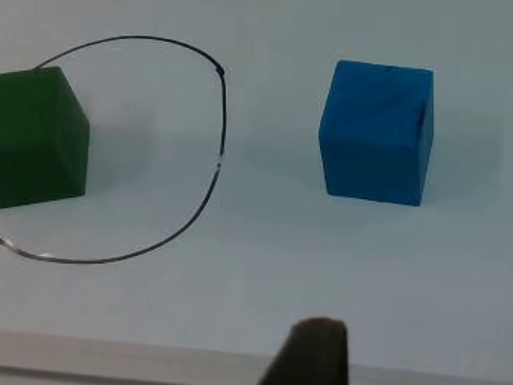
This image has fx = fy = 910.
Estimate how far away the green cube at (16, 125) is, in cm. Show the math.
Physical size ≈ 6.8 cm
Edge pixels: (8, 72), (28, 204)
Size in pixels = sqrt((28 - 8)^2 + (204 - 72)^2) = 134 px
Depth = focal length * physical size / size in pixels = 910 * 6.8 / 134 = 46.2 cm
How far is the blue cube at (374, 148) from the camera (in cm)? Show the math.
Physical size ≈ 6.9 cm
Edge pixels: (368, 199), (384, 65)
Size in pixels = sqrt((384 - 368)^2 + (199 - 65)^2) = 135 px
Depth = focal length * physical size / size in pixels = 910 * 6.9 / 135 = 46.5 cm
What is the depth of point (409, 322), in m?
0.423
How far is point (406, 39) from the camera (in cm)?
54.1
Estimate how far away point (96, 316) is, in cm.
43.4
